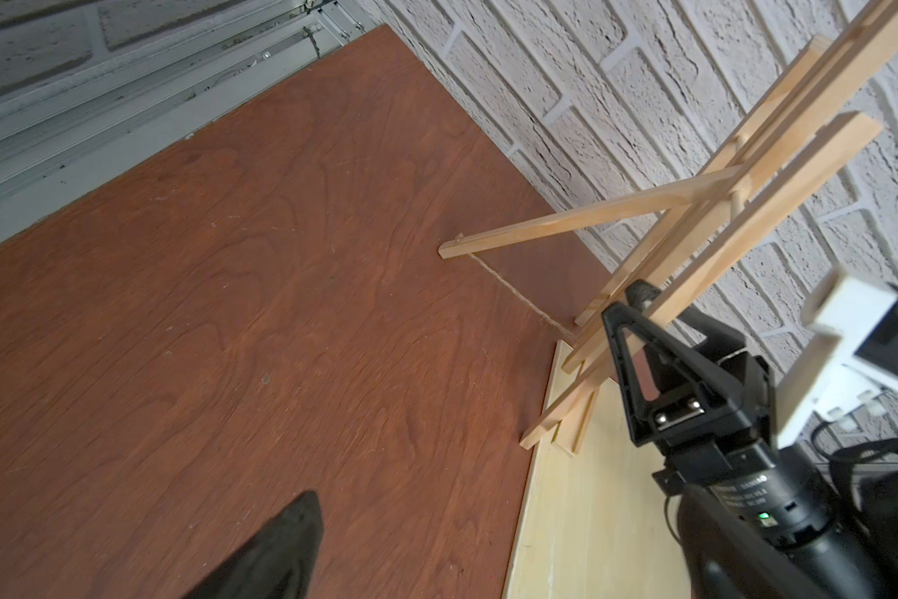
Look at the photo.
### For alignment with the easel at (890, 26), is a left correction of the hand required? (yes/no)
no

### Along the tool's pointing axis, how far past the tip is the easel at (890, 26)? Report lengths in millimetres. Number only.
132

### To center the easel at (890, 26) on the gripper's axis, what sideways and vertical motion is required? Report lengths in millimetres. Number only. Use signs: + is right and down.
[172, -115]

